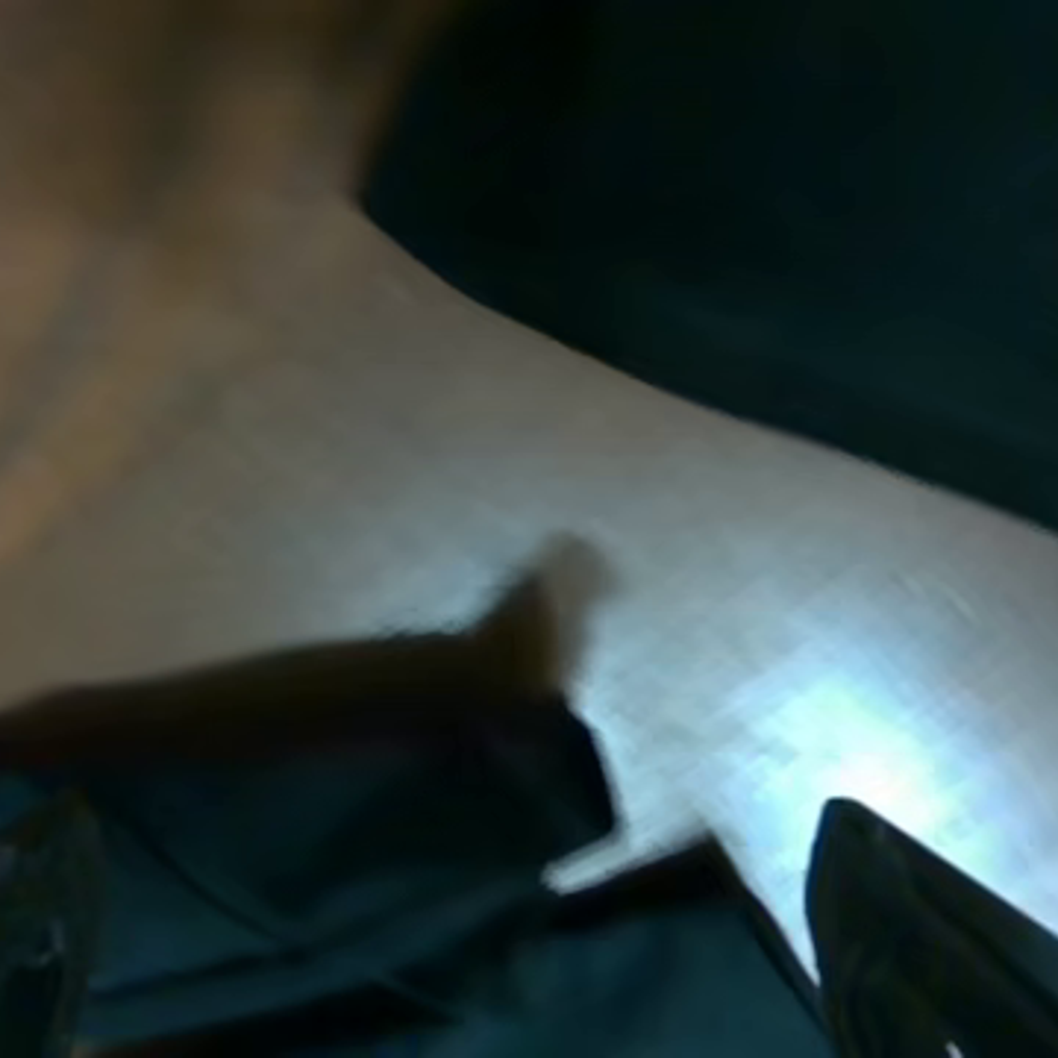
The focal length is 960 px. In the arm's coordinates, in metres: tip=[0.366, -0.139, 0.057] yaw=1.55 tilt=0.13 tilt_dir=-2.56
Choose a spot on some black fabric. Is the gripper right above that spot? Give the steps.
Black fabric: pixel (827, 204)
Spot straight below the gripper: (486, 601)
Gap right in the picture ~ 0.044 m
Gap up in the picture ~ 0.064 m
Picture right, in the arm's axes = (cos(yaw), sin(yaw)) = (cos(1.55), sin(1.55)) = (0.021, 1.000)
Picture up, in the arm's axes = (-sin(yaw), cos(yaw)) = (-1.000, 0.021)
Move = gap right * picture right + gap up * picture up = 0.044 * (0.021, 1.000) + 0.064 * (-1.000, 0.021) = (-0.063, 0.045) m
Target = tip + move = (0.366, -0.139) + (-0.063, 0.045) = (0.303, -0.094) m
Distance to move = sqrt((-0.063)**2 + 0.045**2) = 0.077 m
Lined up (within 0.02 m)? 0.077 >= 0.02, so no
